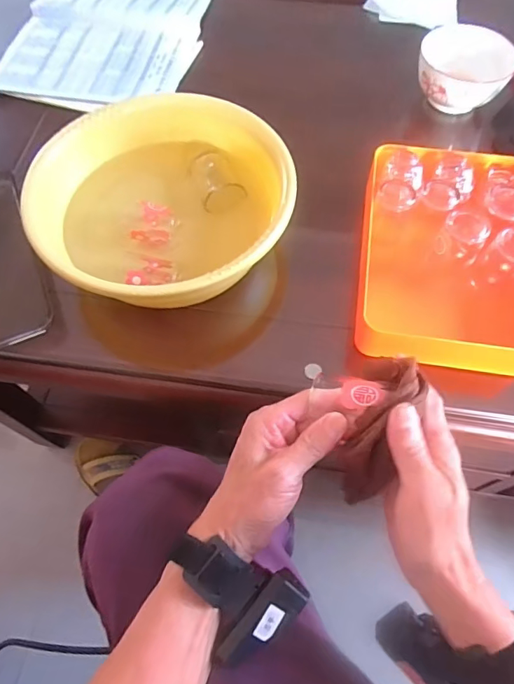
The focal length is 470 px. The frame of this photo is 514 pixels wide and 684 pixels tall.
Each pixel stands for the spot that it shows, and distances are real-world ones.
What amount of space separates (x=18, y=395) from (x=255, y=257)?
1.931ft

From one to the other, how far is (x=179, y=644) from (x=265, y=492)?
11.2 cm

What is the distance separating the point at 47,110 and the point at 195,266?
0.380m

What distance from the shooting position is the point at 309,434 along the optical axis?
0.340 m

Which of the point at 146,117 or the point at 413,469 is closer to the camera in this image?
the point at 413,469

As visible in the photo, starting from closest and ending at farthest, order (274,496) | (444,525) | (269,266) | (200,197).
(444,525) → (274,496) → (200,197) → (269,266)

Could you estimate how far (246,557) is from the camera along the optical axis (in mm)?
343

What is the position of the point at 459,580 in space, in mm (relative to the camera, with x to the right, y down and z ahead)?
(127, 149, 292)

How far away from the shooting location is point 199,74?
717mm

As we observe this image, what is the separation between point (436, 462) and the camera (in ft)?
1.018

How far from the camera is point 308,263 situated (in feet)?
2.147

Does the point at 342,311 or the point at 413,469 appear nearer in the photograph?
the point at 413,469

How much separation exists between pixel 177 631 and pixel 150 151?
20.58 inches

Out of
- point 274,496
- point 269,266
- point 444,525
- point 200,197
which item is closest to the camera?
point 444,525

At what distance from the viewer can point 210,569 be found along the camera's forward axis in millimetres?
317

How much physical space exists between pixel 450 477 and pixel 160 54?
757 millimetres

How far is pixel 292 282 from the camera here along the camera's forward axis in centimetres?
65.7

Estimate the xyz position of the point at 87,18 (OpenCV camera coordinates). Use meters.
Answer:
(-0.283, -0.541, 0.782)

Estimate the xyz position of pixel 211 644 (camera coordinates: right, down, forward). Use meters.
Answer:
(-0.032, 0.212, 0.327)

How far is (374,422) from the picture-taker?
329 mm

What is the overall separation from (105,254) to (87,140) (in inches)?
5.24

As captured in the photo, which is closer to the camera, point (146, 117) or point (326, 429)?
point (326, 429)

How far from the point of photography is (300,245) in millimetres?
651
